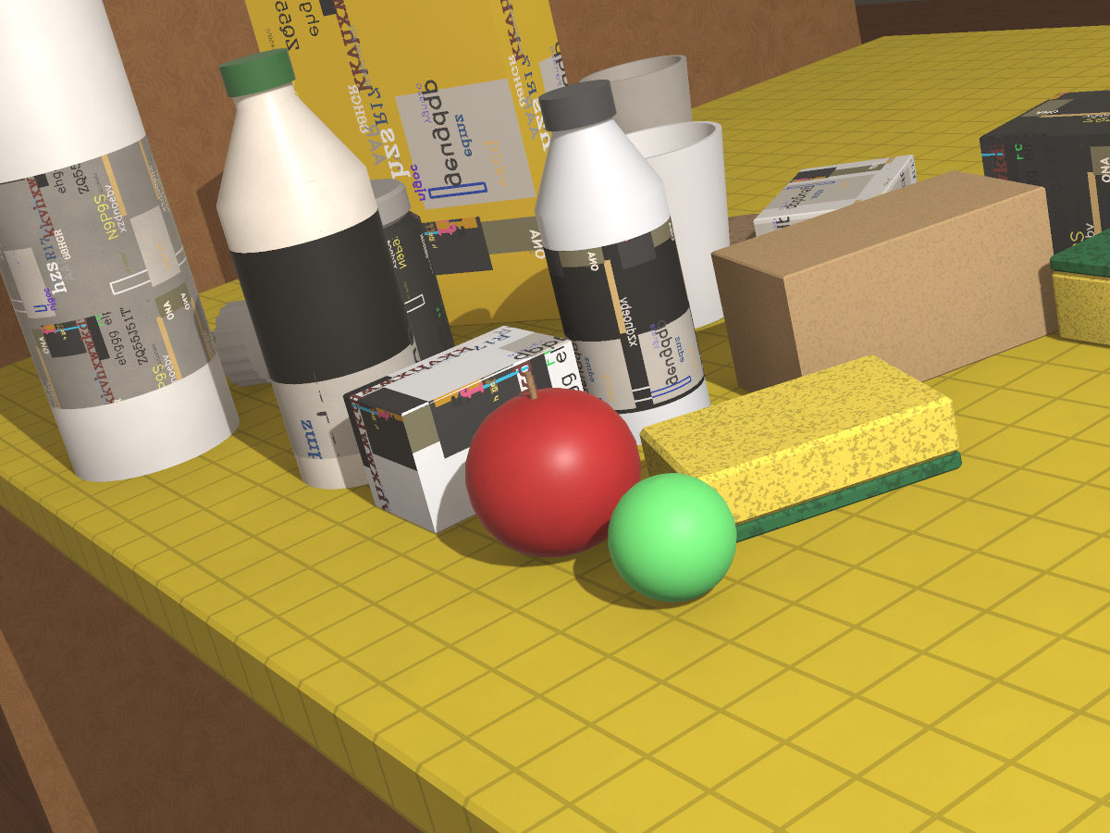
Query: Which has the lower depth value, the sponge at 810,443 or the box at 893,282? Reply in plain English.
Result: Looking at the sponge at 810,443 and the box at 893,282, the camera sits closer to the sponge.
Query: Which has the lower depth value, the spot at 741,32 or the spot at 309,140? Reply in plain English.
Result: Looking at the spot at 741,32 and the spot at 309,140, the camera sits closer to the spot at 309,140.
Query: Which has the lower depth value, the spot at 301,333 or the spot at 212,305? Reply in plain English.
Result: Looking at the spot at 301,333 and the spot at 212,305, the camera sits closer to the spot at 301,333.
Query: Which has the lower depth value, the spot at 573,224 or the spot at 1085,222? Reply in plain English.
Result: Looking at the spot at 573,224 and the spot at 1085,222, the camera sits closer to the spot at 573,224.
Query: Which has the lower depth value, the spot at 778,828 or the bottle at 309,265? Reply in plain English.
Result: Looking at the spot at 778,828 and the bottle at 309,265, the camera sits closer to the spot at 778,828.
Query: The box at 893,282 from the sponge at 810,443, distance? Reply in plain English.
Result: The direct distance between the box at 893,282 and the sponge at 810,443 works out to 11.5cm.
